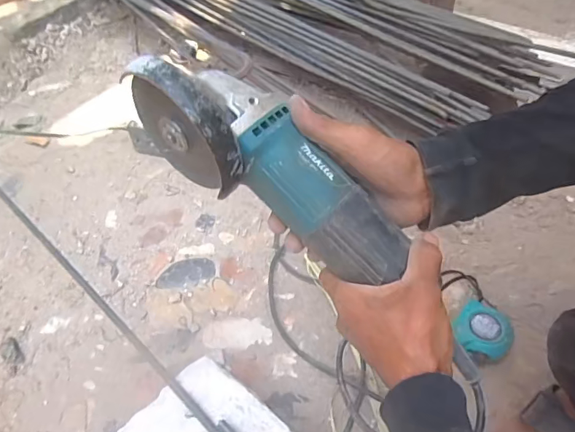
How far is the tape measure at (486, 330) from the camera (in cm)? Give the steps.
Edges: (457, 311), (509, 349)
Actual size ≈ 8.0 cm
Apparent size = √((509 − 457)² + (349 − 311)²) = 64 px
Focal length ≈ 460 px
Distance from the camera = focal length × actual size ÷ apparent size = 460 × 8.0 ÷ 64 = 57.5 cm
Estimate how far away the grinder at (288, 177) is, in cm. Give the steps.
Edges: (124, 68), (408, 255)
Actual size ≈ 26.0 cm
Apparent size = √((408 − 124)² + (255 − 68)²) = 340 px
Distance from the camera = focal length × actual size ÷ apparent size = 460 × 26.0 ÷ 340 = 35.2 cm
